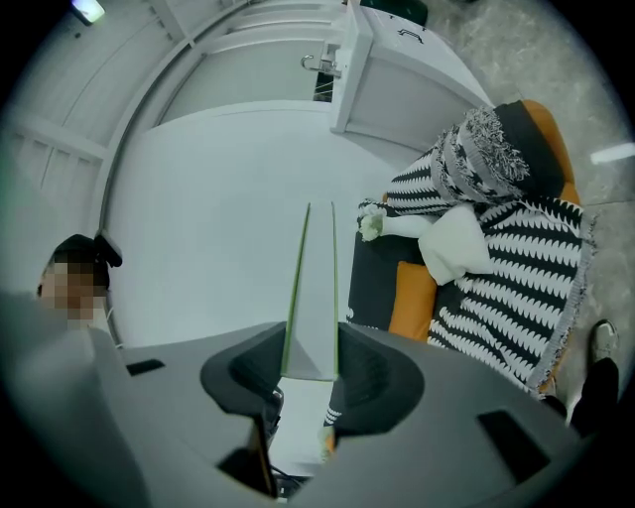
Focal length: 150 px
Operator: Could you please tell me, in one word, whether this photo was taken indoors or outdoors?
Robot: Indoors
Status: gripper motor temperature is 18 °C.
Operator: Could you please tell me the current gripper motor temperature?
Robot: The gripper motor temperature is 18 °C.
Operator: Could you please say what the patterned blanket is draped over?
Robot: A sofa or seat
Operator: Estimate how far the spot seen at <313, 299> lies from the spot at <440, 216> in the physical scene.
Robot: ~60.2 centimetres
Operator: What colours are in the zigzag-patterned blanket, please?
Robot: Black and white
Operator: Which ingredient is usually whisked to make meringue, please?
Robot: Egg whites, with sugar
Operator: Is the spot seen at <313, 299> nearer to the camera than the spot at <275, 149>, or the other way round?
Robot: The spot seen at <313, 299>
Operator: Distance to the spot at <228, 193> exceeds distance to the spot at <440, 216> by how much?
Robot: ~19.4 centimetres
